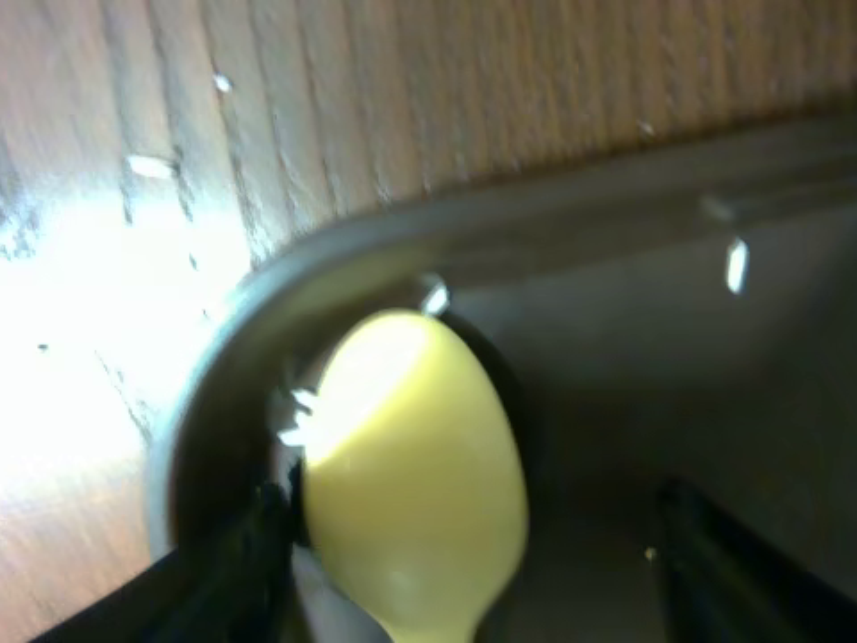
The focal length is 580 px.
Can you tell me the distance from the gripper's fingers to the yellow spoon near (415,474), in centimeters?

1.6 centimeters

